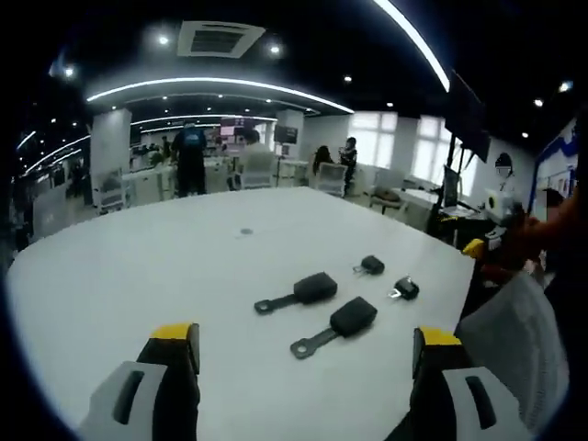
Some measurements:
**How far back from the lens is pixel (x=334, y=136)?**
519 centimeters.

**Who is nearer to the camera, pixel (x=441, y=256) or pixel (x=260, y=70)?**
Pixel (x=441, y=256).

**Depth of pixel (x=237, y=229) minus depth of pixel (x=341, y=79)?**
-255 centimeters.

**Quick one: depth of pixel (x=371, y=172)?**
415 centimeters.

